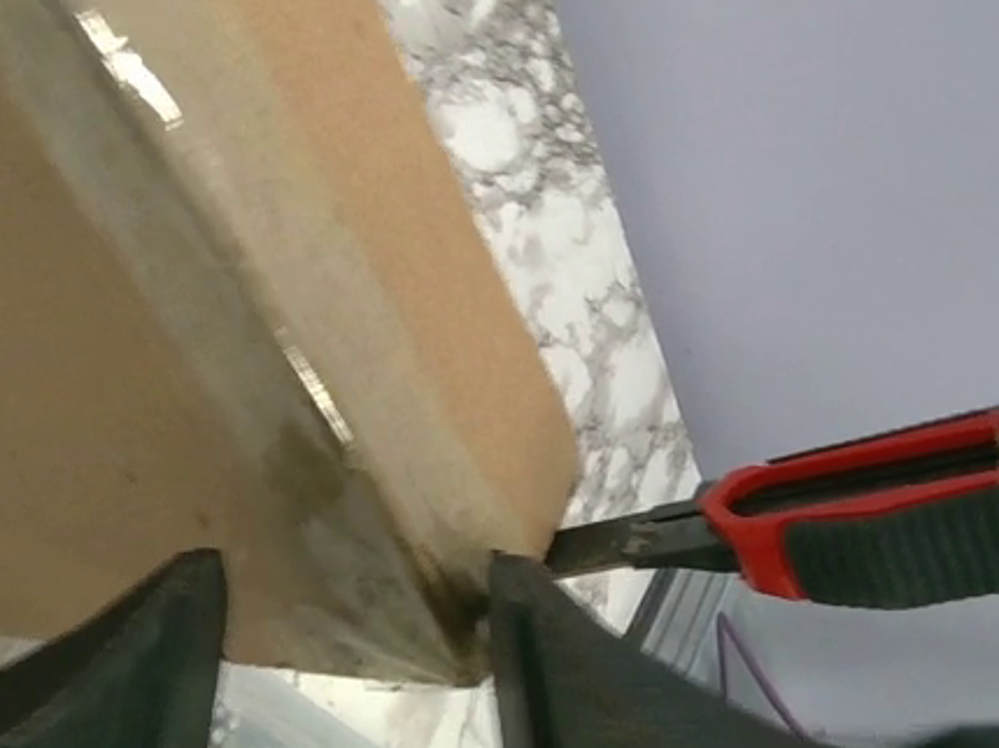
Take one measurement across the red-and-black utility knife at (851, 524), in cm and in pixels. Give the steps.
Physical span ≈ 2.6 cm
Endpoints: (833, 445), (871, 606)
Apparent span = √((871 - 833)² + (606 - 445)²) = 165 px
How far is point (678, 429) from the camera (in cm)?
71.7
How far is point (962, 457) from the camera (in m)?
0.133
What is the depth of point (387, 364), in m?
0.137
